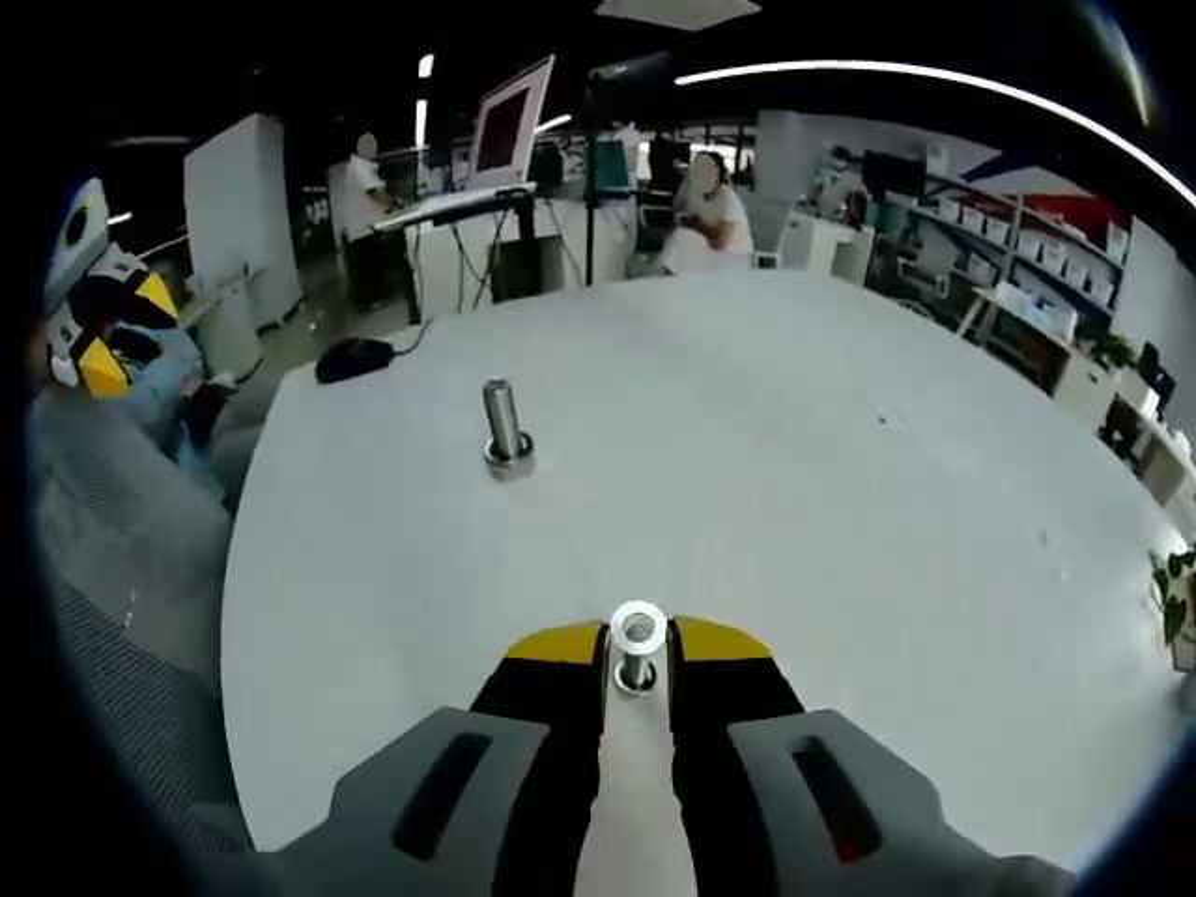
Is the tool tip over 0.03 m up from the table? yes
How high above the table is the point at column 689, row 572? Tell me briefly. It's 0.000 m up.
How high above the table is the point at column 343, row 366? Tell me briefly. Its height is 0.016 m.
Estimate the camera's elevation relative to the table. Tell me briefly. It's 0.188 m up.
